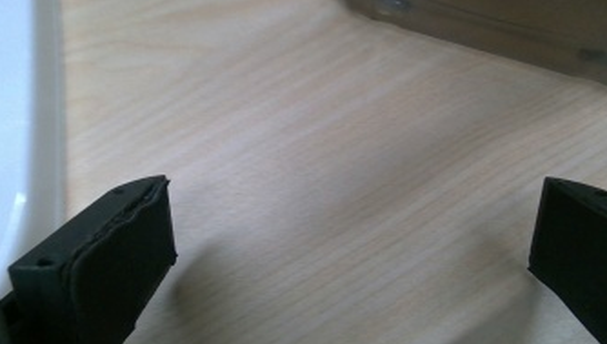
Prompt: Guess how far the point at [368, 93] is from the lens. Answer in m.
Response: around 0.129 m

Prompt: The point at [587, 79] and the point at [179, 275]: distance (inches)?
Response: around 5.6 in

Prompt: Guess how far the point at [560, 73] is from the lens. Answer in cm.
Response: around 12.8 cm

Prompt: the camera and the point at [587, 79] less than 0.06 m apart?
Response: no

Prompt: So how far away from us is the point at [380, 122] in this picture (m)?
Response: around 0.124 m

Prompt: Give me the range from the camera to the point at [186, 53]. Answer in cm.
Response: around 14.0 cm

